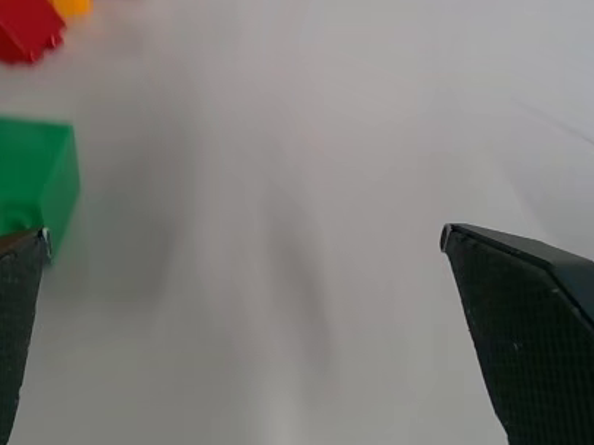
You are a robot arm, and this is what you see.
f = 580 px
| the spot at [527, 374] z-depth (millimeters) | 81 |
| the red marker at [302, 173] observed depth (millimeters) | no red marker visible |
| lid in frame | no |
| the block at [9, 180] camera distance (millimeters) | 162 |
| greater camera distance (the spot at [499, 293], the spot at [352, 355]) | spot at [352, 355] |
